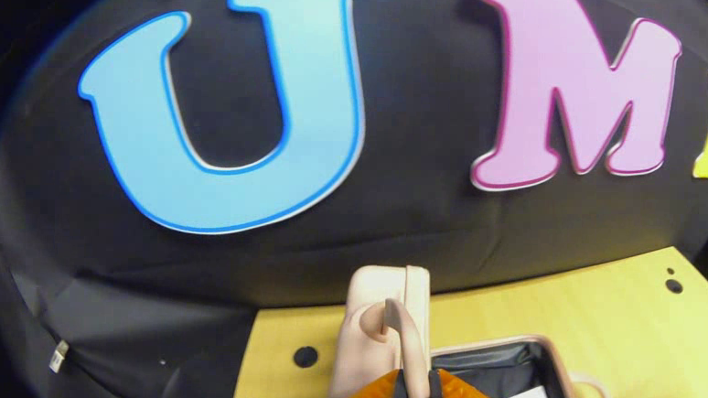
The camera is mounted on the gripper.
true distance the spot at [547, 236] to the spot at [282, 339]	55.0 centimeters
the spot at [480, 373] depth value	35.9 centimeters
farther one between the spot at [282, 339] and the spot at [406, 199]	the spot at [282, 339]
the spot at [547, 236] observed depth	39.8 centimeters
